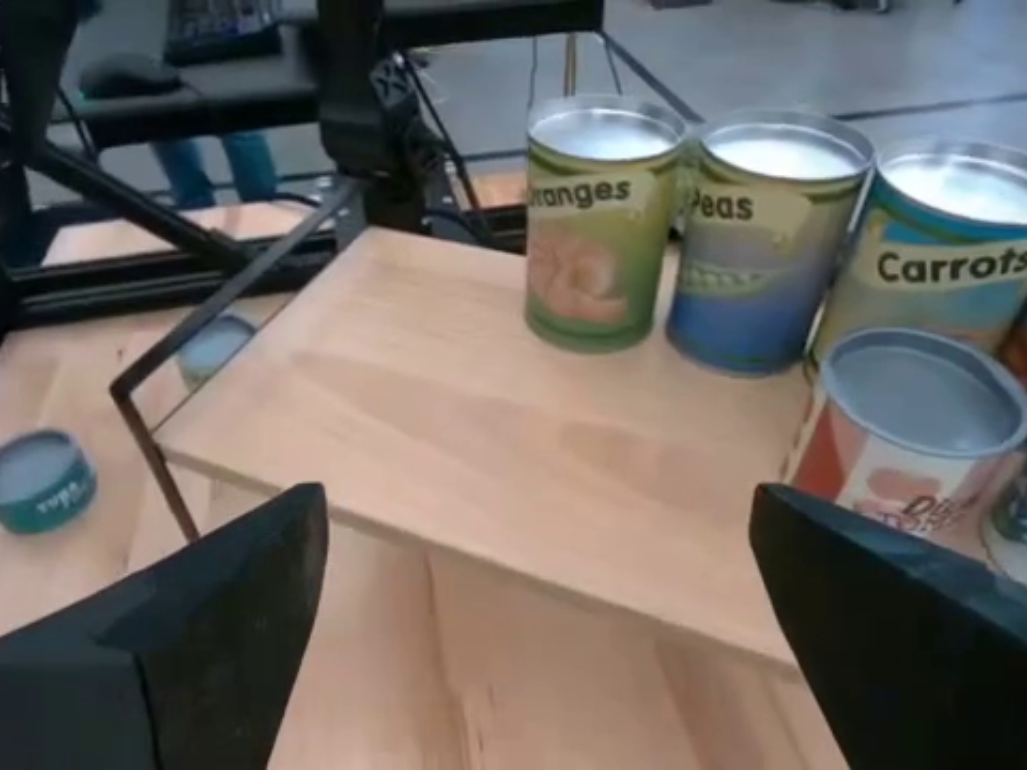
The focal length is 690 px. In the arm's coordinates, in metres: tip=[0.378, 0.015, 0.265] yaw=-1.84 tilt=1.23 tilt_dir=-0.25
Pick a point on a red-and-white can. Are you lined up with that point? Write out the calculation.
Red-and-white can: at (914, 428)
Where the gripper would land if lowered straight down: below the image
Gap right in the image: about 0.124 m
Gap up in the image: about 0.089 m
Image right, in the arm's axes = (cos(yaw), sin(yaw)) = (cos(-1.84), sin(-1.84)) = (-0.266, -0.964)
Image up, in the arm's axes = (-sin(yaw), cos(yaw)) = (0.964, -0.266)
Move = gap right * image right + gap up * image up = 0.124 * (-0.266, -0.964) + 0.089 * (0.964, -0.266) = (0.053, -0.143) m
Goal = tip + move = (0.378, 0.015) + (0.053, -0.143) = (0.431, -0.128) m
Length of the move = sqrt(0.053^2 + (-0.143)^2) = 0.153 m
Lined up (within 0.02 m)? 0.153 >= 0.02, so no
